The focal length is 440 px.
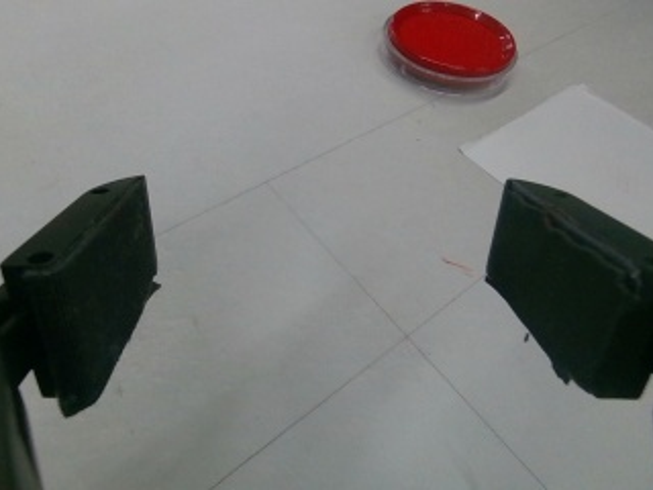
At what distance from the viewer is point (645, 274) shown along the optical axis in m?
0.067

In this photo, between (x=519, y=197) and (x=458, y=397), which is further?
(x=458, y=397)

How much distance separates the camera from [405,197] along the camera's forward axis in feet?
0.677

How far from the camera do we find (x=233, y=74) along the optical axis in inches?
9.52

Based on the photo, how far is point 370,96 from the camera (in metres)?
0.246

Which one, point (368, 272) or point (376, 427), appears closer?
point (376, 427)

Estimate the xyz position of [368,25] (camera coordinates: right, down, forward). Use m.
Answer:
(0.027, -0.142, 0.288)

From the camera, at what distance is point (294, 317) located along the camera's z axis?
0.534ft

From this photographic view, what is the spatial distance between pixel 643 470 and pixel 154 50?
0.289 m

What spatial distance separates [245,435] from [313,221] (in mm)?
90

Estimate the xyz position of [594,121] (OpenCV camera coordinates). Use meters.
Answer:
(0.150, -0.070, 0.260)

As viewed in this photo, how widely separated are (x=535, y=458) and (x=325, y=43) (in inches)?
9.36

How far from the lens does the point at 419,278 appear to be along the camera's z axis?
7.13 inches

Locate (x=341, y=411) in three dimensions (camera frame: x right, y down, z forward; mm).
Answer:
(5, 55, 146)

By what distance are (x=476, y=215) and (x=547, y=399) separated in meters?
0.082

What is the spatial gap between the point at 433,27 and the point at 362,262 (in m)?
0.173

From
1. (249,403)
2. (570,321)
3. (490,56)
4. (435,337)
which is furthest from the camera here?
(490,56)

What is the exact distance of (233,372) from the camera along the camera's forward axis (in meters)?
0.147

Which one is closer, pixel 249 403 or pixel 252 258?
pixel 249 403

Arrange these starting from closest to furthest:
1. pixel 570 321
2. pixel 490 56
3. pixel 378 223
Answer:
pixel 570 321 < pixel 378 223 < pixel 490 56

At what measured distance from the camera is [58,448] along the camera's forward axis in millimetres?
125

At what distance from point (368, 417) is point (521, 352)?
6.5cm

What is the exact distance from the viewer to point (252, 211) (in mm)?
188
